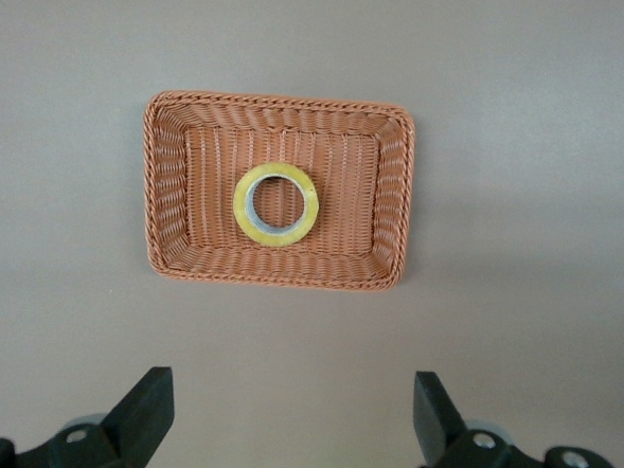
Give me the depth of the point at column 514, row 72.
56.1 centimetres
If you measured straight from the point at column 84, row 27 to the point at column 523, row 234 with a ruler, what would you get?
68.5 centimetres
So how far is the point at column 524, row 230 from the point at column 622, row 282?
17.4 centimetres
Is the point at column 524, row 230 more distant from the camera than 84 centimetres?
no
what is distance of the point at column 523, row 234 to the camera
59.7 centimetres
what depth is the point at column 622, row 282 at
60.5 centimetres
Depth of the point at column 84, row 27 from the viewer?
56.3 centimetres
Find the distance between the point at column 88, row 174 and the camera.
59.6 centimetres
